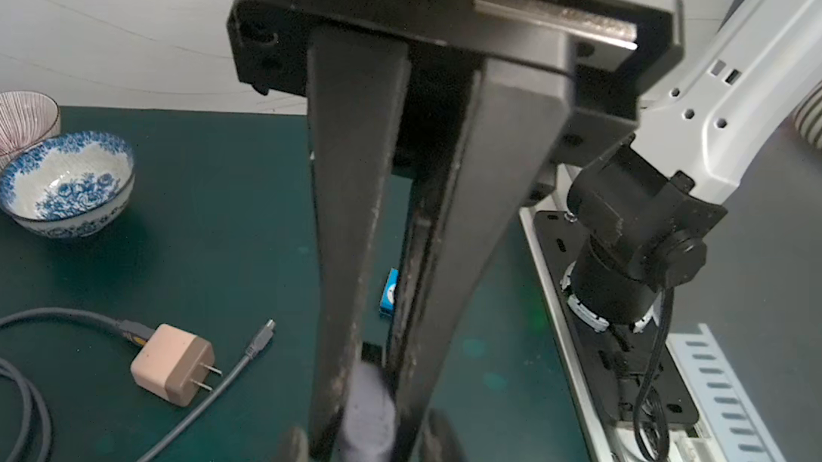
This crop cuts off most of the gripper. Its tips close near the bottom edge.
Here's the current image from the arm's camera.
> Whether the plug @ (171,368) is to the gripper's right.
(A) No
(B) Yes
A
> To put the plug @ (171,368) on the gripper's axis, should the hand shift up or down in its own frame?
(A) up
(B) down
B
